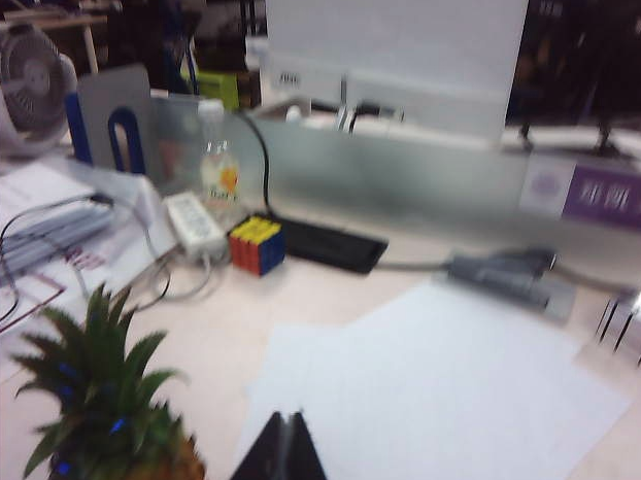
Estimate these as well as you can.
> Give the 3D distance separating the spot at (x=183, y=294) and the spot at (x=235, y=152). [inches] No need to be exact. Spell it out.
Twelve inches
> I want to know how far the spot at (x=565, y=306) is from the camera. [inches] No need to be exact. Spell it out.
Twenty-five inches
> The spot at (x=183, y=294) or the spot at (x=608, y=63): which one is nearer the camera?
The spot at (x=183, y=294)
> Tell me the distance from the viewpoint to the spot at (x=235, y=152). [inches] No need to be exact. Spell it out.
Thirty-four inches
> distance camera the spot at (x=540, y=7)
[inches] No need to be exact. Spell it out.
One hundred fourteen inches
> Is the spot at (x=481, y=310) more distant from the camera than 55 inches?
No
